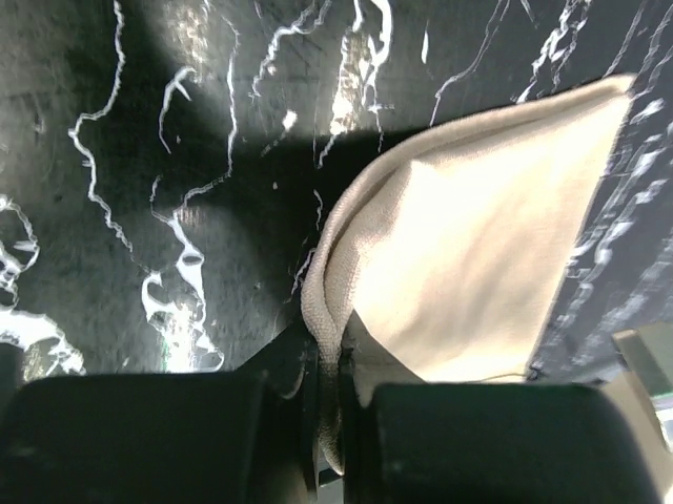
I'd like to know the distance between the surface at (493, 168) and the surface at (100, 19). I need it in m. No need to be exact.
Around 0.16 meters, point to point.
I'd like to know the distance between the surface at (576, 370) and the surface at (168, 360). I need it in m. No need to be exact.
Around 0.49 meters, point to point.
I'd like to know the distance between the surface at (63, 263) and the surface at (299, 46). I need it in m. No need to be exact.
Around 0.11 meters, point to point.
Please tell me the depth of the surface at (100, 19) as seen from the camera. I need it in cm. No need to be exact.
The depth is 11 centimeters.
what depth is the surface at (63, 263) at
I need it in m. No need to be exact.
It's roughly 0.14 meters from the lens.
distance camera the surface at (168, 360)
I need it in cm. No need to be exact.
Approximately 19 centimeters.
